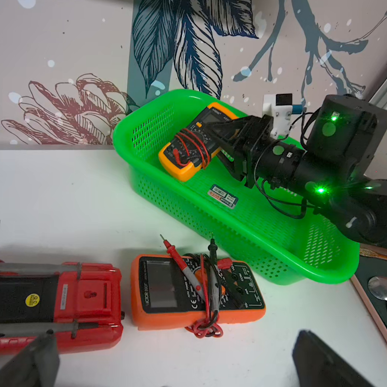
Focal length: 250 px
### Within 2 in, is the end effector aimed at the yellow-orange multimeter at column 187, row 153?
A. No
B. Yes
B.

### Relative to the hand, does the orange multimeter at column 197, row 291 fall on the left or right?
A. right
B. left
A.

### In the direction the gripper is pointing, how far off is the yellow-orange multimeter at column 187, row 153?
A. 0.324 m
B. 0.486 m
A.

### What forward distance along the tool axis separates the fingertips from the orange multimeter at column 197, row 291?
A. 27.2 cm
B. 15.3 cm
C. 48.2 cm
B.

